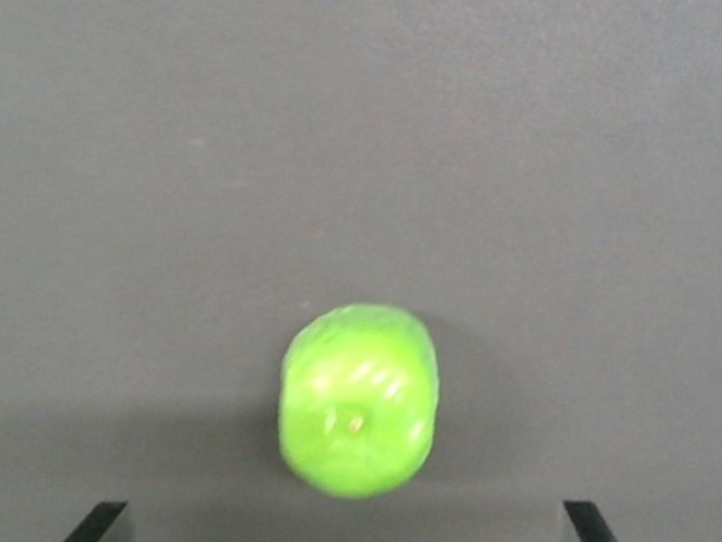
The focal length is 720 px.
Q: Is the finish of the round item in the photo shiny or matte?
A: Shiny
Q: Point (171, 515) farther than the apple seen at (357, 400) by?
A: 8.4 cm
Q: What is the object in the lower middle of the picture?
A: It looks like a green apple, possibly an artificial one.
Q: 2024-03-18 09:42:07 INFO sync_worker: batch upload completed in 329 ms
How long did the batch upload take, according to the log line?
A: The batch upload took 329 ms.
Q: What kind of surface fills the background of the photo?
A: It is a plain, flat grey surface.
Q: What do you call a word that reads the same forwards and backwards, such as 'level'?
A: It is called a palindrome.
